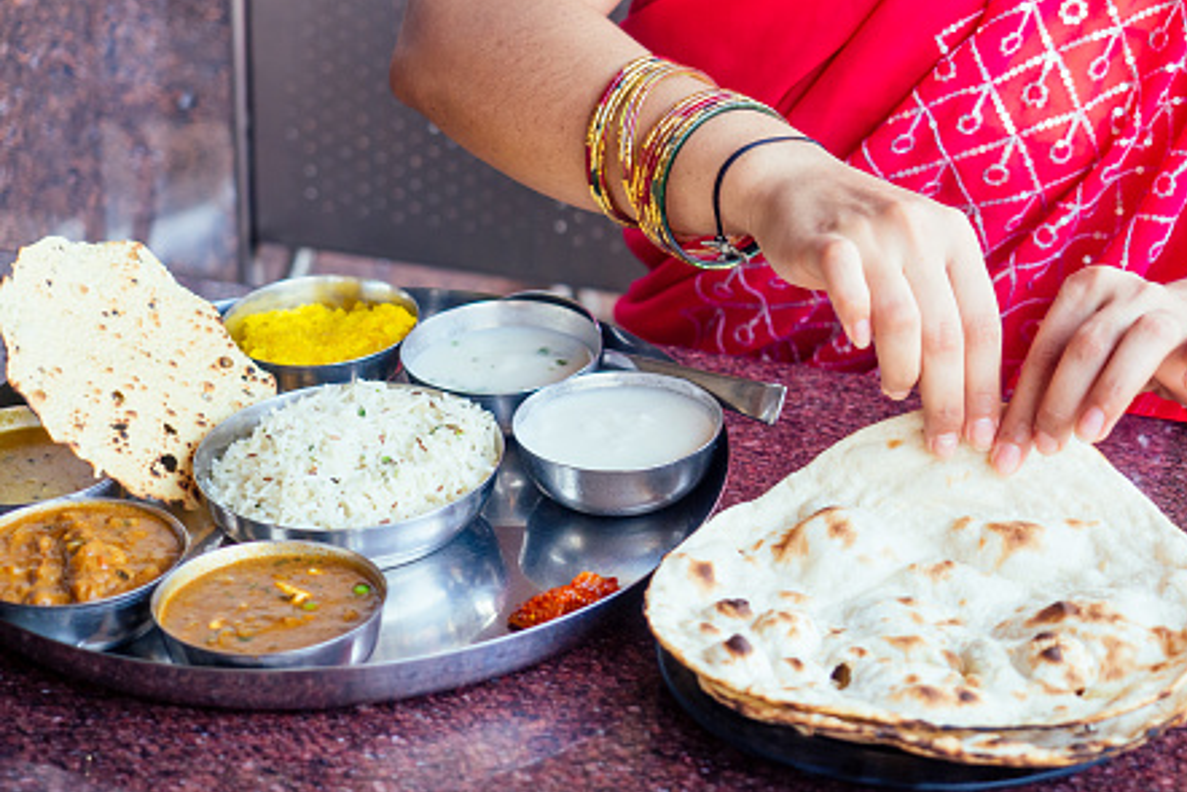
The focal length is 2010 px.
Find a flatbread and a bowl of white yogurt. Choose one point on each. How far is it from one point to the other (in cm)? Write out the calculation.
Flatbread: pixel (949, 602), depth ≈ 78.5 cm
Bowl of white yogurt: pixel (619, 441), depth ≈ 93.1 cm
Offset across the image ≈ 14.5 cm
Depth offset = 93.1 − 78.5 = 14.6 cm
Straight-line distance = √(offset across the image² + depth offset²) = √(14.5² + 14.6²) = 20.6 cm
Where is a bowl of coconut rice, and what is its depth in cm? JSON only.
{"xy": [353, 468], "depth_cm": 86.3}
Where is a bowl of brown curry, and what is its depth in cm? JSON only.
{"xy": [272, 605], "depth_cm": 78.4}
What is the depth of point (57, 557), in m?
0.794
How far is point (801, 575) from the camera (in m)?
0.801
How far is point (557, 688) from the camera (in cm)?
77.8
